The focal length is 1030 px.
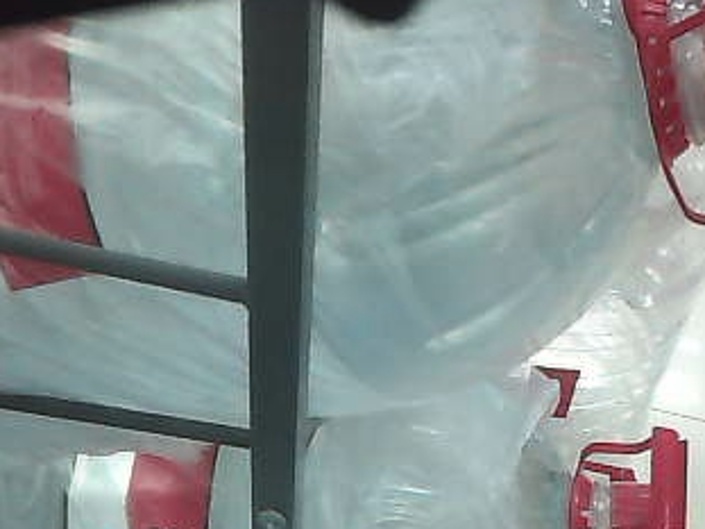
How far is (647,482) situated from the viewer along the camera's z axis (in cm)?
64.9

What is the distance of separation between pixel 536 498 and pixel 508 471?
0.105ft

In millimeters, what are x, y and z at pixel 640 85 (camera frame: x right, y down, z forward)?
(115, -71, 421)

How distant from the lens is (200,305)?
0.428m

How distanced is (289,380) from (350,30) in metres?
0.132

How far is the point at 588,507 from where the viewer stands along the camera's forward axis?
2.116 feet

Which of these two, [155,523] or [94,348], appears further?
[155,523]

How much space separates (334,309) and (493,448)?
0.820ft

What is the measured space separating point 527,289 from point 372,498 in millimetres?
222

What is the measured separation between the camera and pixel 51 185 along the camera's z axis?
43.7 centimetres

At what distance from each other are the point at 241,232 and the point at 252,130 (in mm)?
77

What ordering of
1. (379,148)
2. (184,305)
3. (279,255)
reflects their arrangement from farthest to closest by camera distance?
1. (184,305)
2. (379,148)
3. (279,255)

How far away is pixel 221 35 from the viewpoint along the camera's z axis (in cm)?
41.4

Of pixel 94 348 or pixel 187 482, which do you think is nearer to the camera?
pixel 94 348

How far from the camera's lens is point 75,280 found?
1.437 ft

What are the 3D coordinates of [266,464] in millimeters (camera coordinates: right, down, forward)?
(-36, 83, 424)

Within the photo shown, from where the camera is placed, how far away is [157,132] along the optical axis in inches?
16.22

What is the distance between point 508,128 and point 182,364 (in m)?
0.174

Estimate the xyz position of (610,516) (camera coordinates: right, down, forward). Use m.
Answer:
(0.163, 0.158, 0.632)

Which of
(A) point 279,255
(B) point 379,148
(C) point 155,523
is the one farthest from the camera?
(C) point 155,523

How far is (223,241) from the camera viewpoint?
396 mm

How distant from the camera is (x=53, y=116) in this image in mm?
436

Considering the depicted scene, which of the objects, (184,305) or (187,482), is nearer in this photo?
(184,305)
